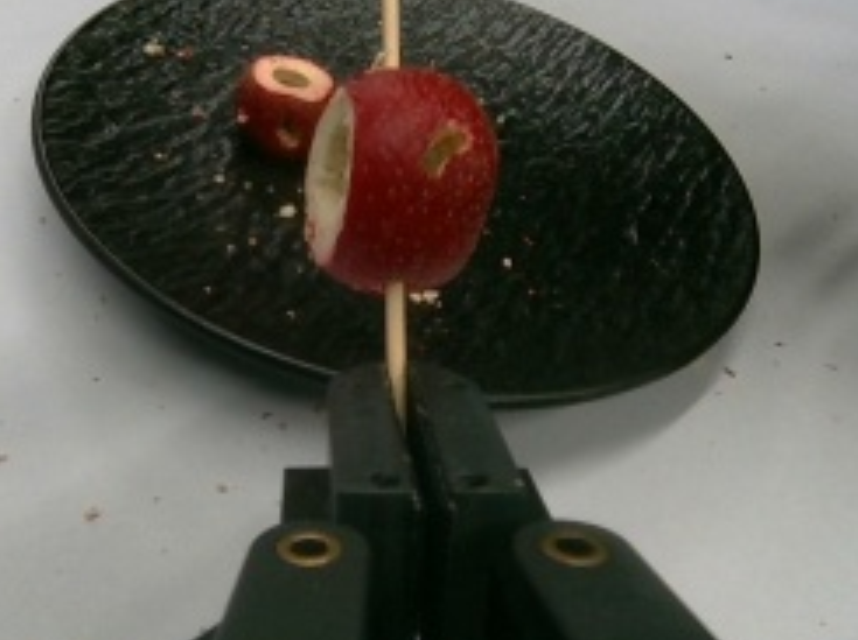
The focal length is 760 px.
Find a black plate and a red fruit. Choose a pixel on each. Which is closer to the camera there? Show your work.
Black plate: at (600, 292), depth ~ 20.1 cm
Red fruit: at (404, 159), depth ~ 8.4 cm
Compare the depths: 8.4 < 20.1
Closer to the camera: red fruit
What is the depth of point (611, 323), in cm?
19.0
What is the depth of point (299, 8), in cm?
27.1
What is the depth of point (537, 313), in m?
0.19
